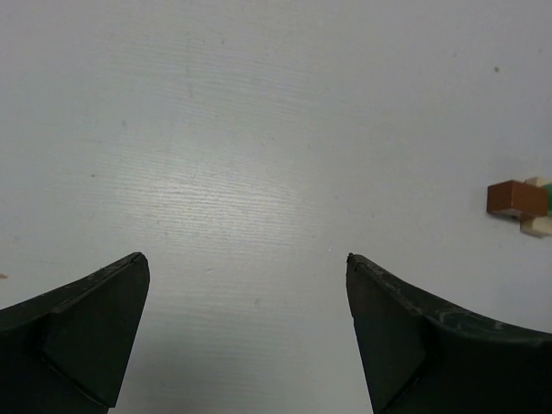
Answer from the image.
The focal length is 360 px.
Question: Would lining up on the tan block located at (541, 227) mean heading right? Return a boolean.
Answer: true

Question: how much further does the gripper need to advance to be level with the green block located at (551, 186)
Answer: 7.0 in

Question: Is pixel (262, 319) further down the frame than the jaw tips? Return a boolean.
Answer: true

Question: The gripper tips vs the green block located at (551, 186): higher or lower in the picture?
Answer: lower

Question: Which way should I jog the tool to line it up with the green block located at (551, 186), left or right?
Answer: right

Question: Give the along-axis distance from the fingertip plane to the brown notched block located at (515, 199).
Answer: 6.2 in

